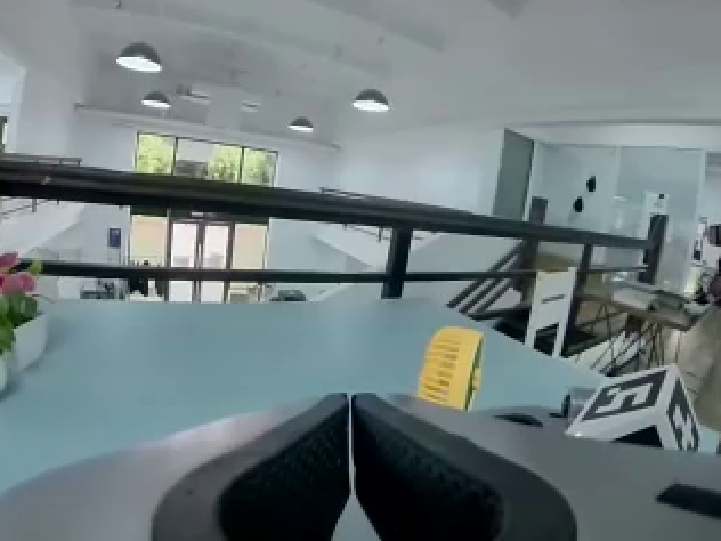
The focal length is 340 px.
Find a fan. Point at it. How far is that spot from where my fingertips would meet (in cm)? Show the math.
Where the fingertips would meet: pixel (364, 384), depth ≈ 11.0 cm
Fan: pixel (448, 364), depth ≈ 24.6 cm
Ahead = object depth - fingertip depth = 24.6 - 11.0 = 13.6 cm
Right of the fingertips ≈ 7.3 cm
Down from the fingertips ≈ 5.2 cm
Straight-line distance = √(ahead² + right² + down²) = √(13.6² + 7.3² + 5.2²) = 16.3 cm
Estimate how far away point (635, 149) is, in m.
4.077
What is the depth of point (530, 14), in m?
3.765
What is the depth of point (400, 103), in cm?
591.4
